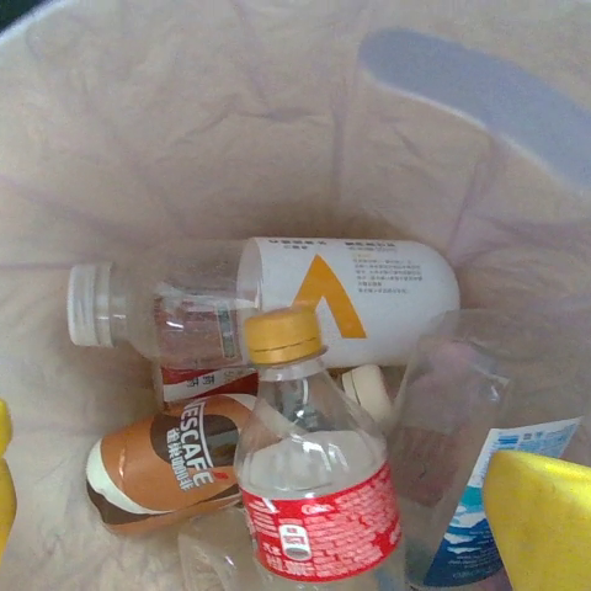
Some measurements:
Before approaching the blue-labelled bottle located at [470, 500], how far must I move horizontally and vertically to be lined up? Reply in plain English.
In its own frame, the gripper should go toward the blue-labelled bottle located at [470, 500] by 8.4 centimeters right and 7.4 centimeters down.
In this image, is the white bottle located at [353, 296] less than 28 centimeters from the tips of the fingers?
Yep
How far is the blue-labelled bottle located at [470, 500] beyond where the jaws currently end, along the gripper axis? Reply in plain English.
For the fingertips to be even with the blue-labelled bottle located at [470, 500], the arm must advance 5.9 centimeters.
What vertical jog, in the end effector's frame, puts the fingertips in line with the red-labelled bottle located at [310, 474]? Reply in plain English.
The up/down offset of the red-labelled bottle located at [310, 474] from the tool axis, in the gripper's frame, is 5.7 centimeters down.
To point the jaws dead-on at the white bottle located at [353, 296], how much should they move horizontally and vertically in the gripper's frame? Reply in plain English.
To line the gripper up with the white bottle located at [353, 296] in its own frame, it should move 4.9 centimeters right and 2.1 centimeters down.
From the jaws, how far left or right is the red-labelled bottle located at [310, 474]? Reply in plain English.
Seen from the wrist camera, the red-labelled bottle located at [310, 474] is offset from the fingertips by 2.3 centimeters right.
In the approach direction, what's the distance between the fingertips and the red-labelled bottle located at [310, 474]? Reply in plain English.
For the fingertips to be even with the red-labelled bottle located at [310, 474], the arm must advance 5.6 centimeters.
